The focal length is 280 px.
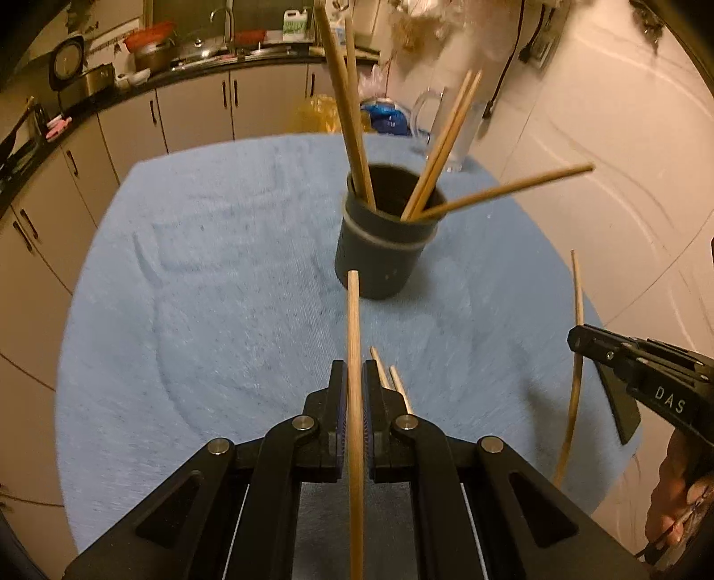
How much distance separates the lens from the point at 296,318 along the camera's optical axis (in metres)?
0.230

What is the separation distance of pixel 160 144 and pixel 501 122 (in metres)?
1.445

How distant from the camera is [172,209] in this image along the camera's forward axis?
0.935ft

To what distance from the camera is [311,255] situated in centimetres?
27.2

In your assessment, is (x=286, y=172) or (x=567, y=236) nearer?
(x=286, y=172)

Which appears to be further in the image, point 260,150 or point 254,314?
point 260,150

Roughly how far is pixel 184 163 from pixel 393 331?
1.385 ft

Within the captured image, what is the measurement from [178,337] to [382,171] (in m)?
0.226

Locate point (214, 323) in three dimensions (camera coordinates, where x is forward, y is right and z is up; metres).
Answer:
(0.214, -0.121, -0.021)

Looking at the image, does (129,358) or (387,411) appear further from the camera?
(129,358)

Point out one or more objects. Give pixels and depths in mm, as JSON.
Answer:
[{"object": "blue cloth", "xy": [214, 277], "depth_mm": 240}, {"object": "dark round holder", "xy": [384, 237], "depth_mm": 192}, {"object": "wooden chopstick", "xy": [354, 339], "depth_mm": 126}]

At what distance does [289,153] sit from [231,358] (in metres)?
0.340

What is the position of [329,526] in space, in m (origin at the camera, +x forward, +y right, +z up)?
(0.139, -0.018, -0.156)

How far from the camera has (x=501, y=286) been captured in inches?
11.56

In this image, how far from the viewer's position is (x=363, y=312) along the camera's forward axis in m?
0.244

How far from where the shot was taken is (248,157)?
0.371 meters

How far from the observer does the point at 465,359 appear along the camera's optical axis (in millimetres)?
232

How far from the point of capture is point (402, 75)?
32.66 inches
